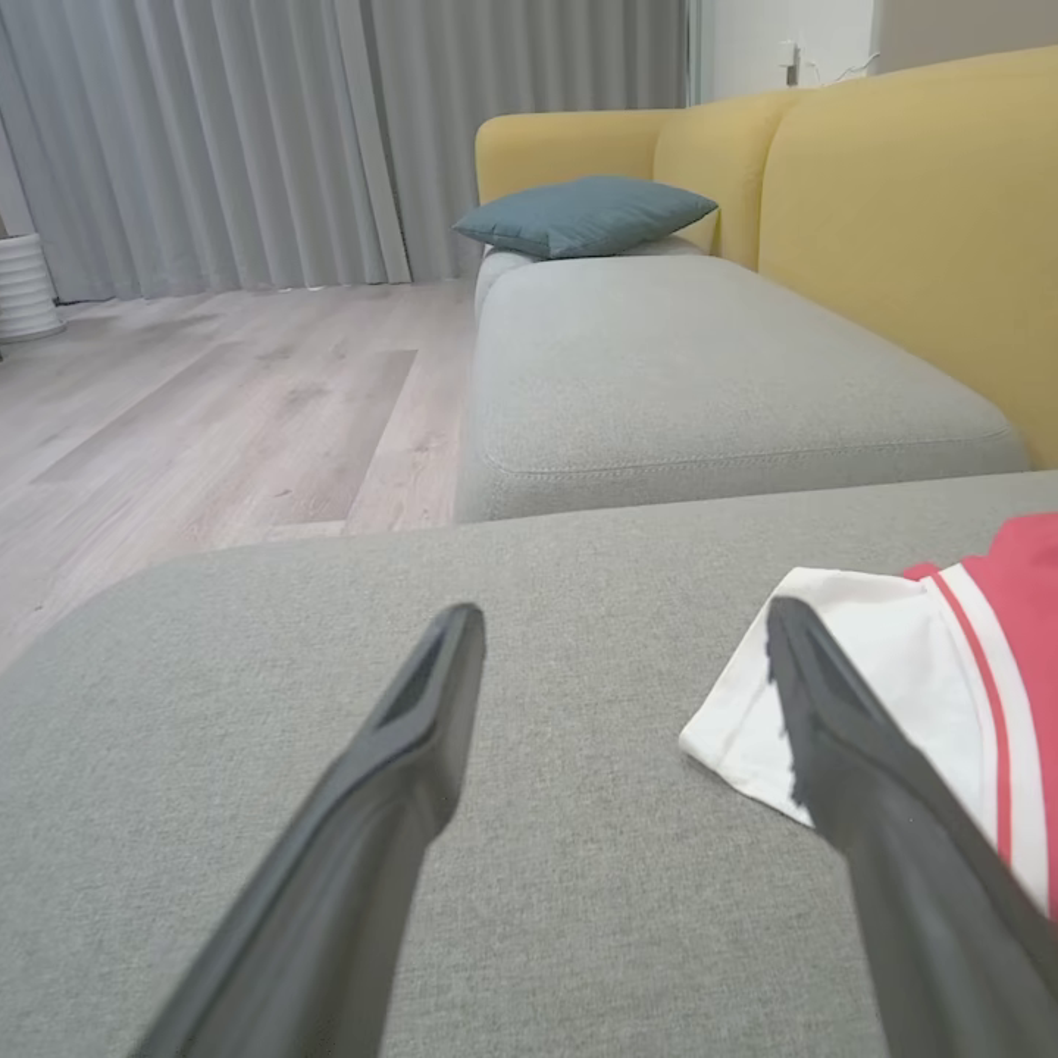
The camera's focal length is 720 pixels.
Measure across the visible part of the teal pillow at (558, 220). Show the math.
Real size ≈ 63.3 cm
Opposite edges: (461, 233), (713, 201)
Size in the image = √((713 - 461)² + (233 - 201)²) = 254 px
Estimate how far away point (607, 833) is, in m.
0.249
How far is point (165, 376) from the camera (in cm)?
218.7
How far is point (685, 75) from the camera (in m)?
3.261
